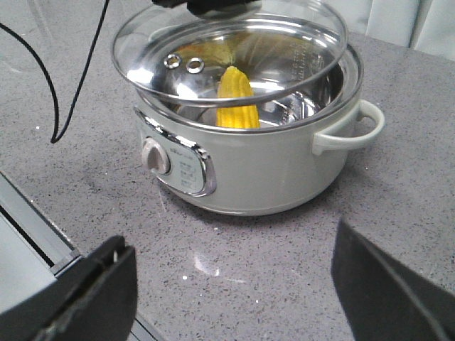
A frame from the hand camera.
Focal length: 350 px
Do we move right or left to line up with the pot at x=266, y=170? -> Right
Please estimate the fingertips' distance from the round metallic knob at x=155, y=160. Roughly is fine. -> 242 millimetres
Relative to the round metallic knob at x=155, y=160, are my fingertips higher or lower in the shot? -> Lower
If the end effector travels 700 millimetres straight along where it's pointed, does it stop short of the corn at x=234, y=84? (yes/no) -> No
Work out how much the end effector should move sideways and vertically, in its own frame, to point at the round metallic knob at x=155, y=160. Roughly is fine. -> 74 millimetres to the left; 48 millimetres down
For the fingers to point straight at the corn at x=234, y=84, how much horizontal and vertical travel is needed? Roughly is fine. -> 6 millimetres to the right; 11 millimetres up
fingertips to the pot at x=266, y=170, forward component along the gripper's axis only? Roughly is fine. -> 200 millimetres
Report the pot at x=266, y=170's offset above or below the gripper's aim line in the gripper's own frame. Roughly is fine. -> 48 millimetres down
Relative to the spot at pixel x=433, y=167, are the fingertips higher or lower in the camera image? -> Lower
